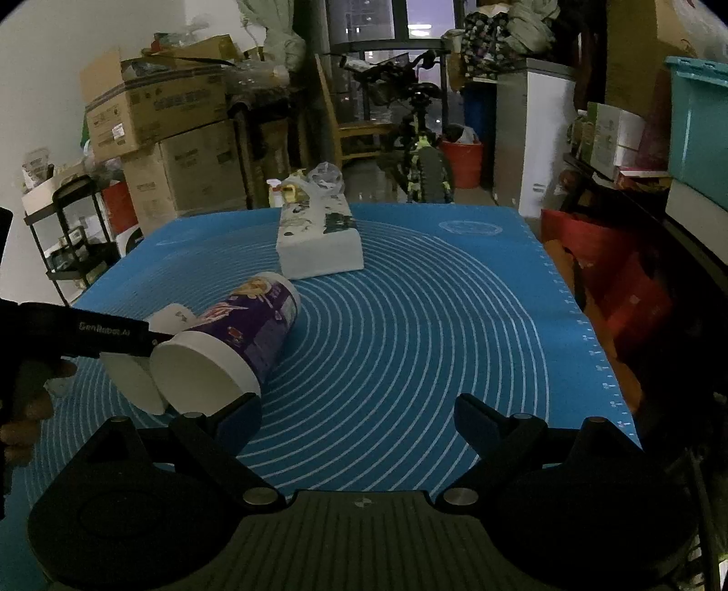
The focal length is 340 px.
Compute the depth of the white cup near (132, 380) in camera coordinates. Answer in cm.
20.6 centimeters
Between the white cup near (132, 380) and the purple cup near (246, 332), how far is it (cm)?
10.2 centimeters
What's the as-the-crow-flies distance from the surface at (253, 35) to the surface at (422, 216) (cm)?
195.6 centimeters
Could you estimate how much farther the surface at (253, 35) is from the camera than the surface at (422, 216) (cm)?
92.9 centimeters
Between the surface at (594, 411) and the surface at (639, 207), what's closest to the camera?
the surface at (594, 411)
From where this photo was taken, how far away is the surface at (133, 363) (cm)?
19.5 centimeters
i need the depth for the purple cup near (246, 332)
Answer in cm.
21.3 centimeters
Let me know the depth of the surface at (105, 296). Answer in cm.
38.8 centimeters
